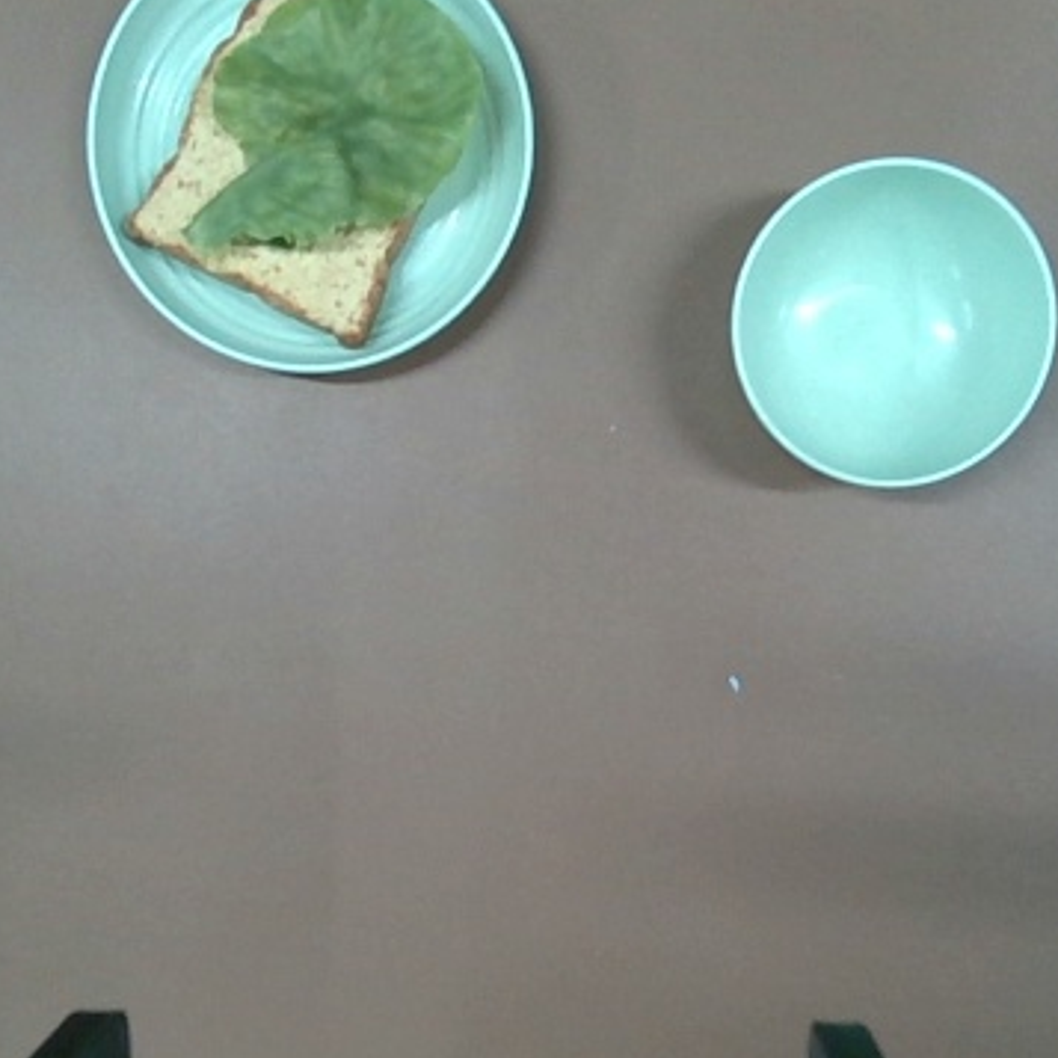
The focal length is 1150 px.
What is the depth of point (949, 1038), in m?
0.562
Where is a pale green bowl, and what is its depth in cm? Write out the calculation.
Position in the image: (893, 309)
Endpoints: (895, 158), (895, 484)
Size in pixels = 484 - 158 = 326 px
Real size ≈ 13.4 cm
Depth = focal length · real size / size in pixels = 1150 · 13.4 / 326 = 47.3 cm
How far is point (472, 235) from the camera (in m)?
0.515
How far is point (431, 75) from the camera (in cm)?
49.4
